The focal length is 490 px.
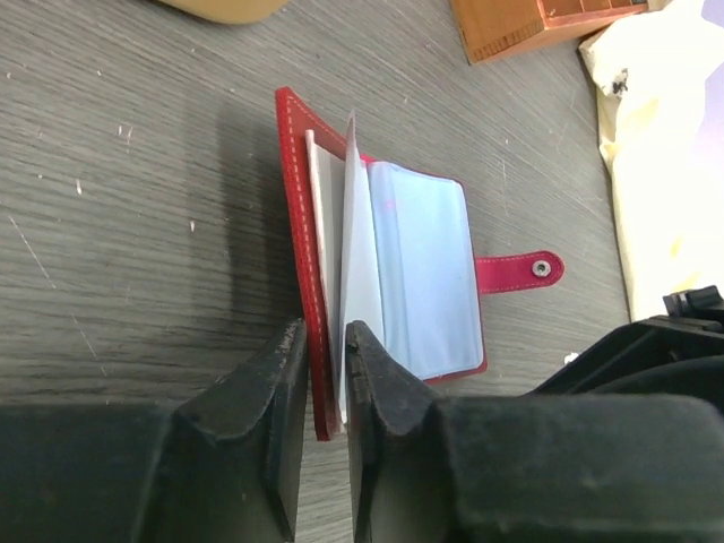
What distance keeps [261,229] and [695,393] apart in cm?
14.0

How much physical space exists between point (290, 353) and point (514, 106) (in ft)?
0.986

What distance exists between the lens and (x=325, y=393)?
0.135 m

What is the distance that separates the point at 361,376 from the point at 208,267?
0.075 metres

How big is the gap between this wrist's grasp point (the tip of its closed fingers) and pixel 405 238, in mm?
79

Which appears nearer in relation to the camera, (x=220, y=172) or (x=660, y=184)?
(x=220, y=172)

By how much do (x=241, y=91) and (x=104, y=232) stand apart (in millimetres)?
74

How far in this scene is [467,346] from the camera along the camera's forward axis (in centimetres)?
23.8

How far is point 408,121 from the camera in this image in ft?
0.825

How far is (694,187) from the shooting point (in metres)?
0.519

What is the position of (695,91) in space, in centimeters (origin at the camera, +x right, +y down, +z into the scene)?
(32.9, -17.9, 50.1)

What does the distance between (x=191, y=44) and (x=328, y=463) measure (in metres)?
0.155

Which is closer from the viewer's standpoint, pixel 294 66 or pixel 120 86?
pixel 120 86

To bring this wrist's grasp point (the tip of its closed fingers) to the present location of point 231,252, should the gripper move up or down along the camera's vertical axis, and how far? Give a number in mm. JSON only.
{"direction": "up", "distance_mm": 25}

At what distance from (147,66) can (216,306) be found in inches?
3.06

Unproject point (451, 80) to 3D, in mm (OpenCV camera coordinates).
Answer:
(52, -112, 291)

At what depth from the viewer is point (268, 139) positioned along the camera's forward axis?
0.180m

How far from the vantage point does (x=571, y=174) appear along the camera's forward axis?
0.425 meters

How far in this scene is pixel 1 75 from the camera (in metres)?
0.117

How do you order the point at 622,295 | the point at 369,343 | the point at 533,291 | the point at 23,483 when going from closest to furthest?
1. the point at 23,483
2. the point at 369,343
3. the point at 533,291
4. the point at 622,295

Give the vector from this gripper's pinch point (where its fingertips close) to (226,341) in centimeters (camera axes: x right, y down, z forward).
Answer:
(-3.2, 0.4, 0.7)

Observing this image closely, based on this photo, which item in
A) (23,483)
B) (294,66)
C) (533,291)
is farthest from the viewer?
(533,291)

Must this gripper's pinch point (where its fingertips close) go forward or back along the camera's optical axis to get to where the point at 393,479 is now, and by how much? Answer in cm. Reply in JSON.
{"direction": "back", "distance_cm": 9.2}

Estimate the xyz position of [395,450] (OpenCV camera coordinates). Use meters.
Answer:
(0.004, 0.020, 0.055)

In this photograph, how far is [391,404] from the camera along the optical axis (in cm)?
8.3

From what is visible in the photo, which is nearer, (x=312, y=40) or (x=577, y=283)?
(x=312, y=40)

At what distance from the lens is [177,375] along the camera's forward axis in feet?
0.465
